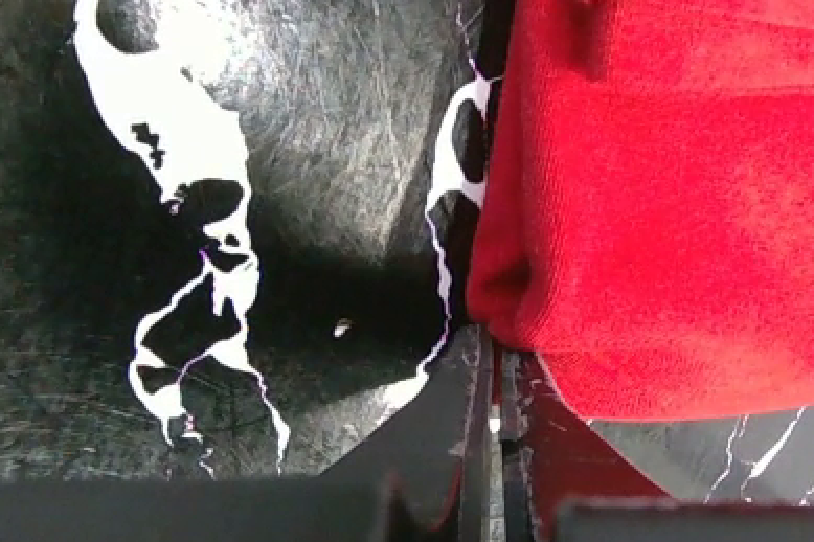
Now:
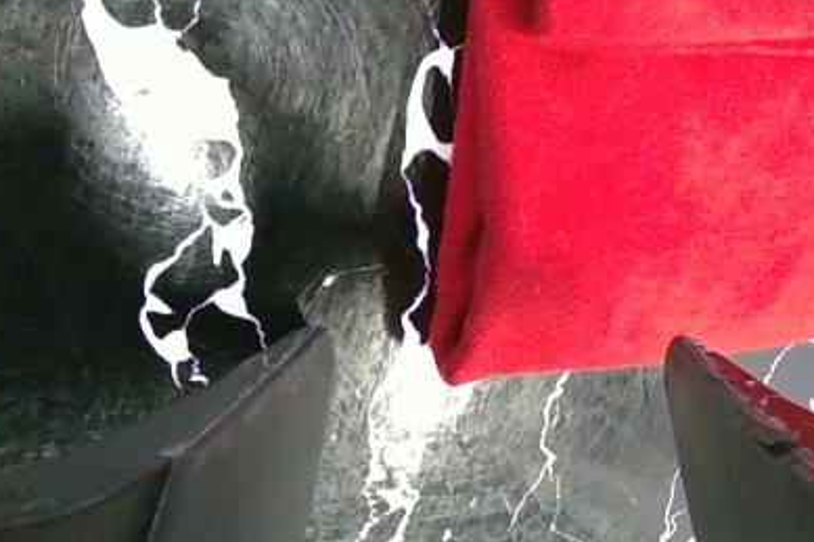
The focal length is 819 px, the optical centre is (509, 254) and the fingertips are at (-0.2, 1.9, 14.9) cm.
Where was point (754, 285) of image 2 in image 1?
[806, 344]
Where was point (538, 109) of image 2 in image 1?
[589, 156]
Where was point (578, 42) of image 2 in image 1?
[636, 88]
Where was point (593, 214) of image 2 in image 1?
[644, 269]
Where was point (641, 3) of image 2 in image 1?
[707, 46]
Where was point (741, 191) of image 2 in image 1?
[795, 243]
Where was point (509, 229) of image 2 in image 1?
[557, 286]
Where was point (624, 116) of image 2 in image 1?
[678, 163]
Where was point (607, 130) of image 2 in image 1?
[660, 179]
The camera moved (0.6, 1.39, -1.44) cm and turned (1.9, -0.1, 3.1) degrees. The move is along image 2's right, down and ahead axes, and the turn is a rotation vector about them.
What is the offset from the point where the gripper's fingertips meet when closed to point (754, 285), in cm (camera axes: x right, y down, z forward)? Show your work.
Match in image 1: (806, 344)
Lens distortion: small
Without the rotation = (806, 344) rotated by (-1.9, 0.1, -3.1) degrees = (814, 355)
Disparity in y = 355 - 285 = 70 px
Pixels from centre = 355 - 254 = 101 px
Depth = (focal length * move down - pixels from centre * move ahead) / disparity = (819 * 1.39 - 101 * (-1.44)) / 70 = (1138.41 - (-145.44)) / 70 = 1283.85 / 70 = 18.3 cm
Right of the camera = (x - centre x) * depth / focal length = (754 - 509) * 18.3 / 819 = 5.5 cm
Down from the camera = (y - centre y) * depth / focal length = (285 - 254) * 18.3 / 819 = 0.7 cm
From the fingertips = (right, down, depth) - fingertips = (5.5, 0.7, 18.3) - (-0.2, 1.9, 14.9) = (5.7, -1.2, 3.4) cm
Between the fingers? no
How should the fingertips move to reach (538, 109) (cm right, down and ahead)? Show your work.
Match in image 1: (589, 156)
Lens distortion: small
Without the rotation = (589, 156) rotated by (-1.9, 0.1, -3.1) degrees = (585, 179)
Disparity in y = 179 - 109 = 70 px
Pixels from centre = 179 - 254 = -75 px
Depth = (focal length * move down - pixels from centre * move ahead) / disparity = (819 * 1.39 - (-75) * (-1.44)) / 70 = (1138.41 - 108) / 70 = 1030.41 / 70 = 14.7 cm
Right of the camera = (x - centre x) * depth / focal length = (538 - 509) * 14.7 / 819 = 0.5 cm
Down from the camera = (y - centre y) * depth / focal length = (109 - 254) * 14.7 / 819 = -2.6 cm
From the fingertips = (right, down, depth) - fingertips = (0.5, -2.6, 14.7) - (-0.2, 1.9, 14.9) = (0.7, -4.5, -0.2) cm
Between the fingers? no
